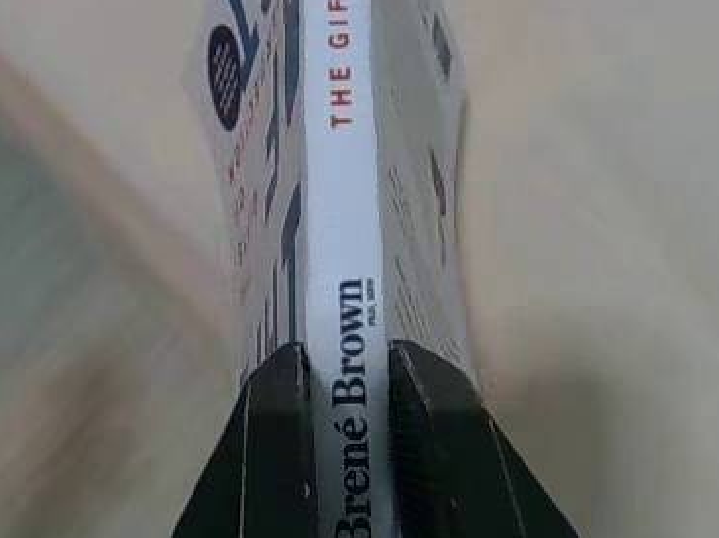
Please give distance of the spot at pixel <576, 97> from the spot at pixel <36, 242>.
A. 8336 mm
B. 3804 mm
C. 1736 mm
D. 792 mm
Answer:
D
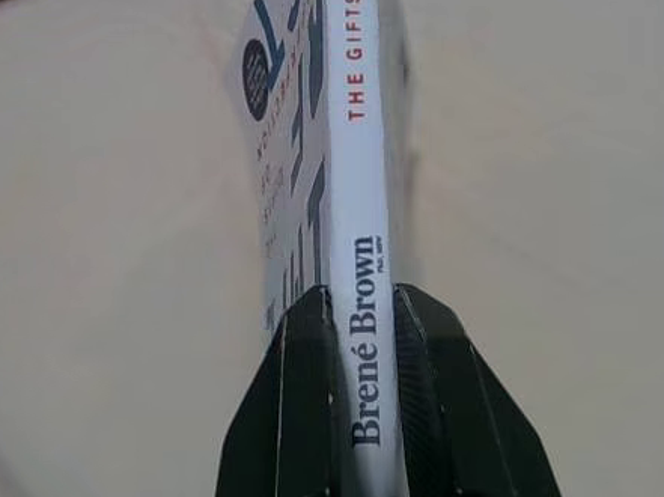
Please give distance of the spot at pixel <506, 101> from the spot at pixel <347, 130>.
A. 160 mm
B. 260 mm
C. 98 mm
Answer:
B
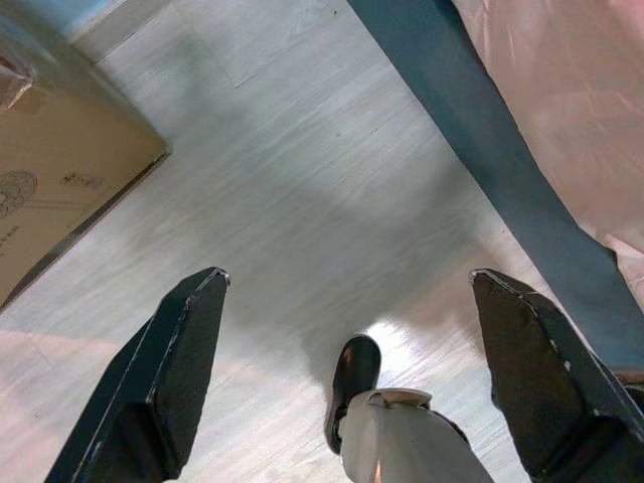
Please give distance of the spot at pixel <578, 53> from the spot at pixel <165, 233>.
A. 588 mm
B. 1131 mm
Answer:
A
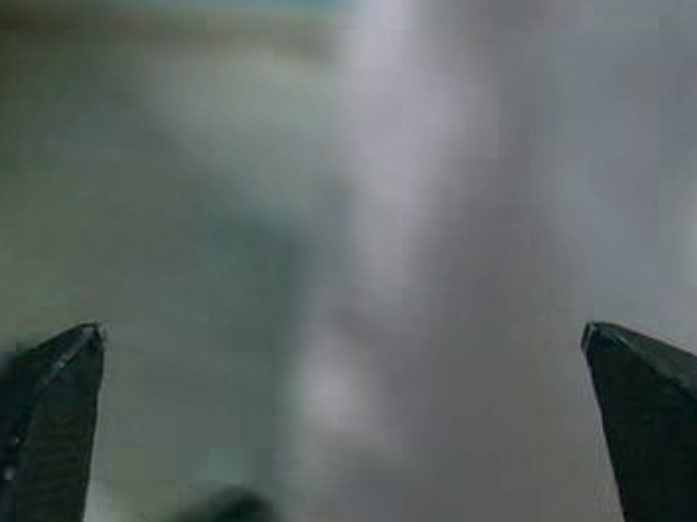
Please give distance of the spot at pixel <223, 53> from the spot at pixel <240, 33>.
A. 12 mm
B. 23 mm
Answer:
B
